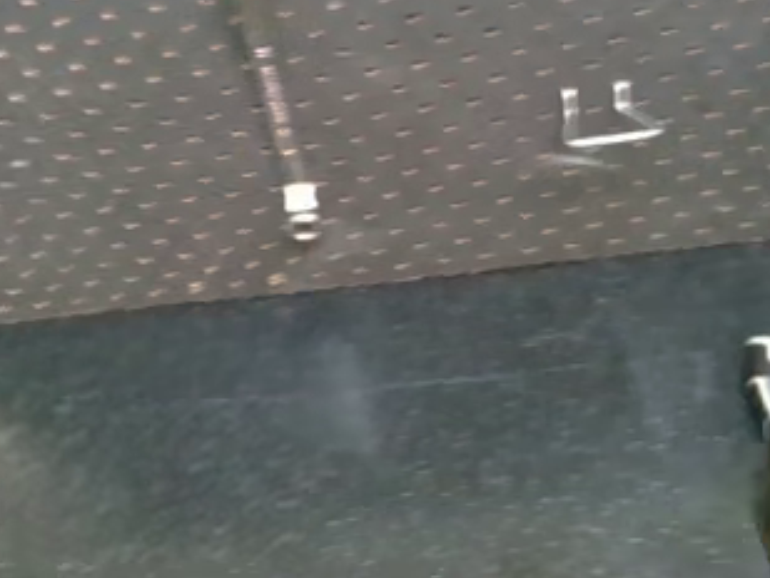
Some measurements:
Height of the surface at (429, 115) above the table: 11 centimeters
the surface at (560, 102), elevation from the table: 11 centimeters
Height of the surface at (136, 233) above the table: 6 centimeters
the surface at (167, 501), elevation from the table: 0 centimeters
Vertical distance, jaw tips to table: 29 centimeters
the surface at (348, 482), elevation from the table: 0 centimeters
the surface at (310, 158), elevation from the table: 9 centimeters
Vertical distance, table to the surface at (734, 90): 10 centimeters
